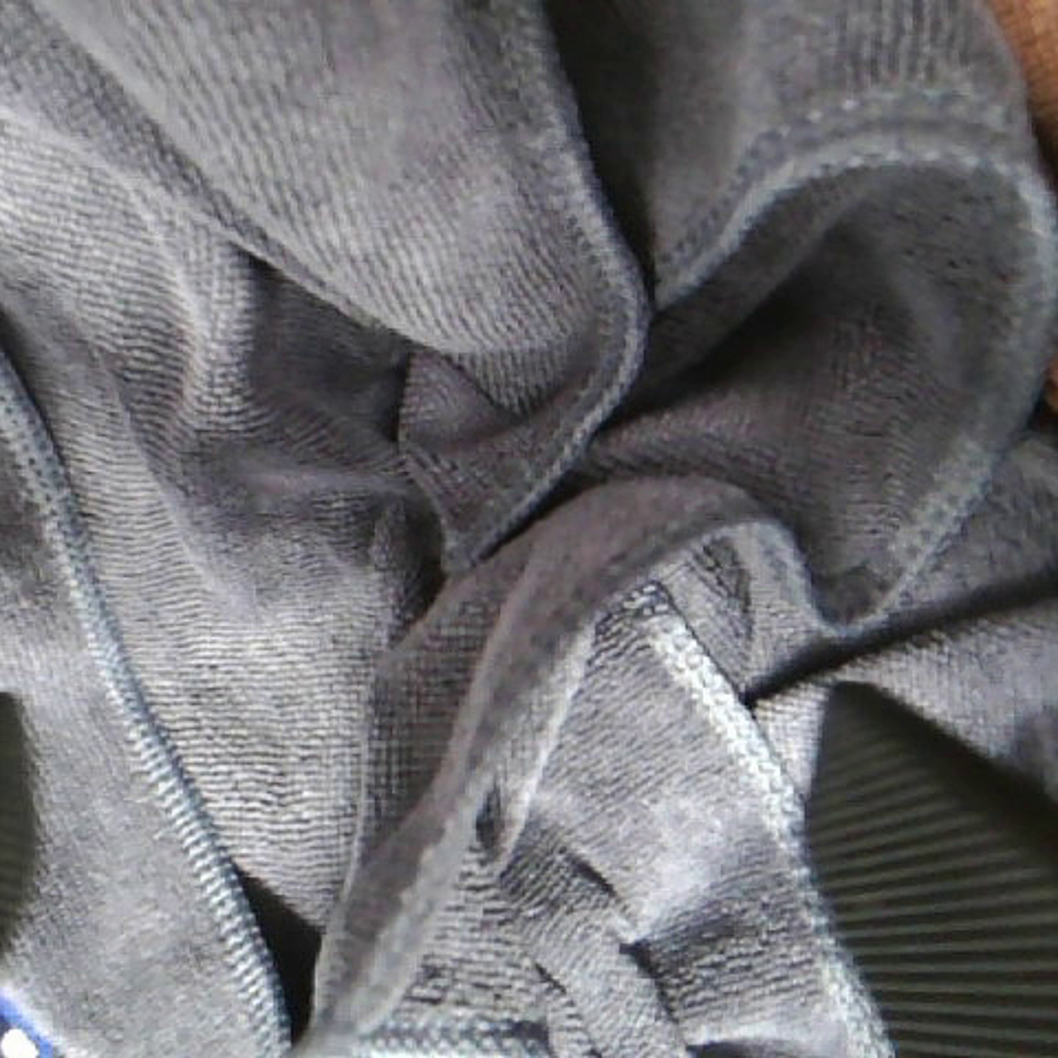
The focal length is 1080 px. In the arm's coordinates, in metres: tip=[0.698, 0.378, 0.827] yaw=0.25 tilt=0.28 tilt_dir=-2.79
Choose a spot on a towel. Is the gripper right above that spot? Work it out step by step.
Towel: at (272, 441)
Where the gripper would land: (418, 767)
Gap right in the picture ≈ -0.034 m
Gap up in the picture ≈ 0.019 m
Picture right, in the arm's axes = (cos(yaw), sin(yaw)) = (cos(0.25), sin(0.25)) = (0.969, 0.247)
Picture up, in the arm's axes = (-sin(yaw), cos(yaw)) = (-0.247, 0.969)
Move = gap right * picture right + gap up * picture up = -0.034 * (0.969, 0.247) + 0.019 * (-0.247, 0.969) = (-0.038, 0.010) m
Target = tip + move = (0.698, 0.378) + (-0.038, 0.010) = (0.660, 0.388) m
Length of the move = sqrt((-0.038)^2 + 0.010^2) = 0.039 m
Lined up (within 0.02 m)? 0.039 >= 0.02, so no
